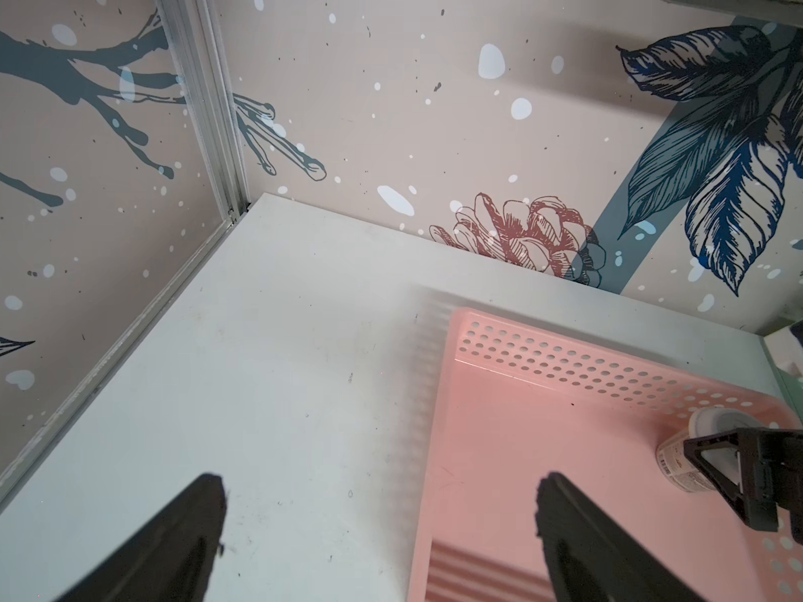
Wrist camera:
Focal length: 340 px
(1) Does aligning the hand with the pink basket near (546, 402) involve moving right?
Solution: yep
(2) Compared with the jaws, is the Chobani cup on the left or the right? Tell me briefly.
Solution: right
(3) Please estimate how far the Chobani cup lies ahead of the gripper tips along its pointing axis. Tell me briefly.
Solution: 168 millimetres along the approach axis.
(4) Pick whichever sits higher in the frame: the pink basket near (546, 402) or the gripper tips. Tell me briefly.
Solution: In the frame, the pink basket near (546, 402) appears higher than the gripper tips.
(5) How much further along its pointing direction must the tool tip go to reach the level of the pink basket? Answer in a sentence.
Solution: I'd say 234 millimetres.
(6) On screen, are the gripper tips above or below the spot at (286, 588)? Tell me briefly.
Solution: The gripper tips appear above the spot at (286, 588) in the photo.
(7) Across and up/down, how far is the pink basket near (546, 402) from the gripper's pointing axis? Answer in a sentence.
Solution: It's 191 millimetres right and 195 millimetres down in the gripper's frame.
